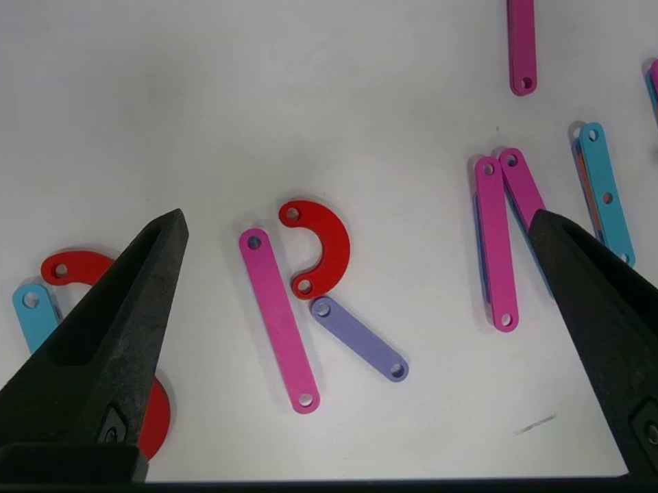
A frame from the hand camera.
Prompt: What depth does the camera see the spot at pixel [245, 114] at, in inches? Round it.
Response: 12 in

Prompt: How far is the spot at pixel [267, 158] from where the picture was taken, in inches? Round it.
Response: 12 in

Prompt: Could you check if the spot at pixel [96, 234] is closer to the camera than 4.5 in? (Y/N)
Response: N

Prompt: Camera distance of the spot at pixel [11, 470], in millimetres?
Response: 57 mm

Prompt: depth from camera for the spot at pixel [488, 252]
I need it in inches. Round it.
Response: 13 in

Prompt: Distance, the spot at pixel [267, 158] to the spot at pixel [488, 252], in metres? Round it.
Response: 0.17 m

